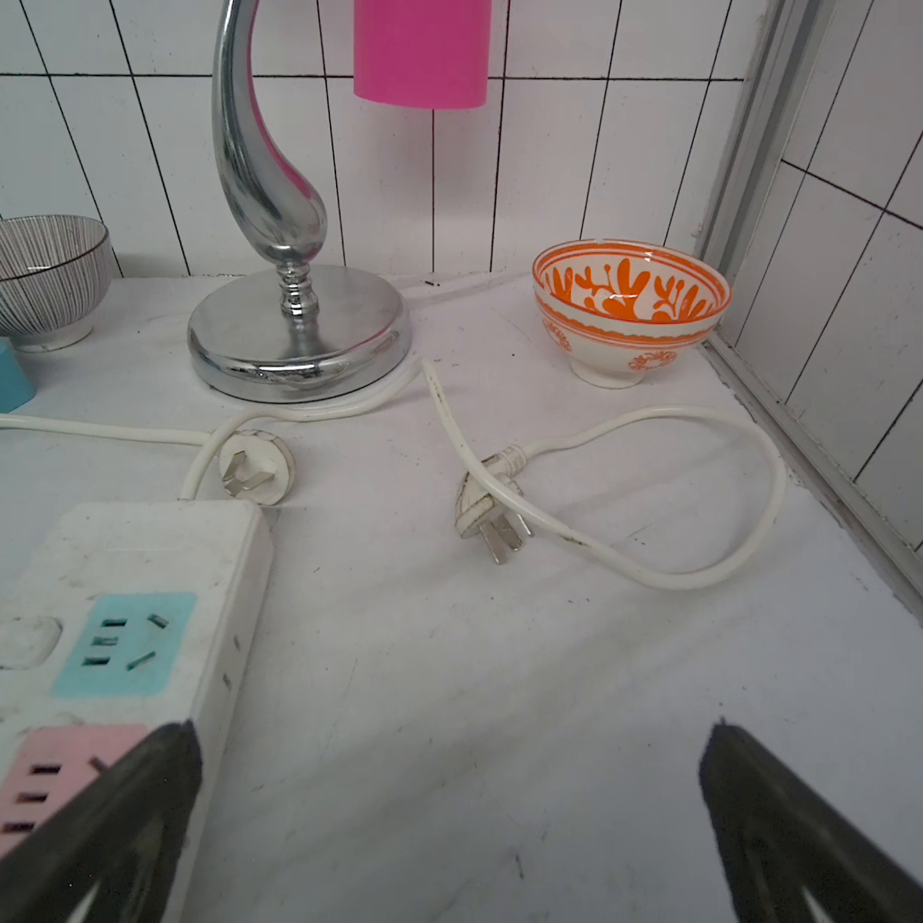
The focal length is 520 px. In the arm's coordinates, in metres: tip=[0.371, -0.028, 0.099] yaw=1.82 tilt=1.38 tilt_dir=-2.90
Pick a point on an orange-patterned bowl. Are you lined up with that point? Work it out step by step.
Orange-patterned bowl: pixel (633, 299)
Where the gripper would land, going straight down: (452, 904)
Gap right in the image ≈ 0.118 m
Gap up in the image ≈ 0.286 m
Image right, in the arm's axes = (cos(yaw), sin(yaw)) = (cos(1.82), sin(1.82)) = (-0.247, 0.969)
Image up, in the arm's axes = (-sin(yaw), cos(yaw)) = (-0.969, -0.247)
Move = gap right * image right + gap up * image up = 0.118 * (-0.247, 0.969) + 0.286 * (-0.969, -0.247) = (-0.306, 0.044) m
Goal = tip + move = (0.371, -0.028) + (-0.306, 0.044) = (0.065, 0.016) m
Distance to move = sqrt((-0.306)^2 + 0.044^2) = 0.309 m
Lined up (within 0.02 m)? 0.309 >= 0.02, so no
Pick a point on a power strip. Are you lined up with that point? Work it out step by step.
Power strip: pixel (114, 648)
Where the gripper would land, going straight down: (452, 904)
Gap right in the image ≈ -0.111 m
Gap up in the image ≈ 0.055 m
Image right, in the arm's axes = (cos(yaw), sin(yaw)) = (cos(1.82), sin(1.82)) = (-0.247, 0.969)
Image up, in the arm's axes = (-sin(yaw), cos(yaw)) = (-0.969, -0.247)
Move = gap right * image right + gap up * image up = -0.111 * (-0.247, 0.969) + 0.055 * (-0.969, -0.247) = (-0.026, -0.121) m
Goal = tip + move = (0.371, -0.028) + (-0.026, -0.121) = (0.345, -0.149) m
Distance to move = sqrt((-0.026)^2 + (-0.121)^2) = 0.124 m
Lined up (within 0.02 m)? 0.124 >= 0.02, so no
